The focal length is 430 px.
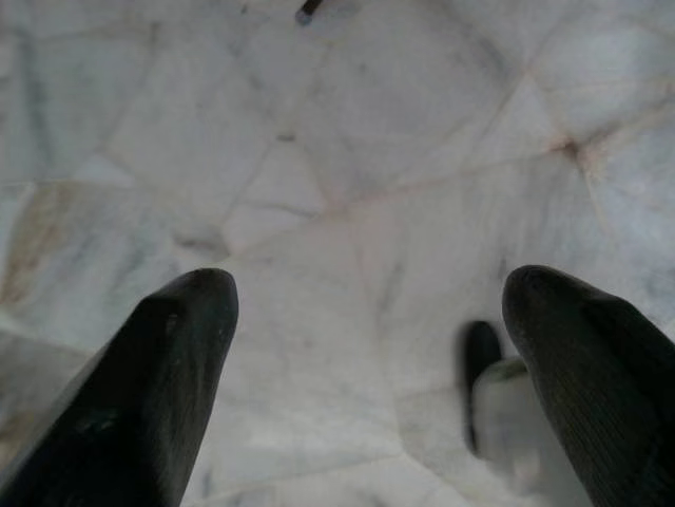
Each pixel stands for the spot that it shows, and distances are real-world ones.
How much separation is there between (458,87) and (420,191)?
0.619 ft

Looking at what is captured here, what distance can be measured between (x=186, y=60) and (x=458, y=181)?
0.584 metres

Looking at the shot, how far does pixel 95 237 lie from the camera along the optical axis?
852 mm

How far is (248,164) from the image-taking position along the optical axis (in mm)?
784

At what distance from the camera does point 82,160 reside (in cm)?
87.2

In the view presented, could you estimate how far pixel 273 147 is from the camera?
30.44 inches

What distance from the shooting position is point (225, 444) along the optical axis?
71.7 cm

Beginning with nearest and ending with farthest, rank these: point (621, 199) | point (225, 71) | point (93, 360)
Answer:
point (93, 360) → point (621, 199) → point (225, 71)

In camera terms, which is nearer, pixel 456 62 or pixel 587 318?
pixel 587 318

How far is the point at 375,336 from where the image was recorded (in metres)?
0.685

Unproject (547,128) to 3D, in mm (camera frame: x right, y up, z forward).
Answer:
(331, 198, 672)

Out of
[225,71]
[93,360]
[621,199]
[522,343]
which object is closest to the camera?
[93,360]

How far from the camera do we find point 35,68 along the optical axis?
0.914 meters

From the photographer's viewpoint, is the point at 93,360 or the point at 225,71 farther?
the point at 225,71

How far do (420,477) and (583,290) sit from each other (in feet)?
2.176

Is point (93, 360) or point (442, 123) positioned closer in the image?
point (93, 360)

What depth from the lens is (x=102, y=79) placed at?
34.47 inches

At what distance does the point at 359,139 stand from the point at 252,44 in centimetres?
30.3

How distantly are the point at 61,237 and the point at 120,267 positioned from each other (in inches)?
6.22

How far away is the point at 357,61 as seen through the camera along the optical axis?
0.756 m

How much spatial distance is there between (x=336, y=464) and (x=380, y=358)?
180 mm

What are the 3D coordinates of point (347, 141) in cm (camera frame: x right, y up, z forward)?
(1.4, 19.3, 73.5)

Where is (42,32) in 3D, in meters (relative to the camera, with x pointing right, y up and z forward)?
(-0.639, 0.476, 0.917)
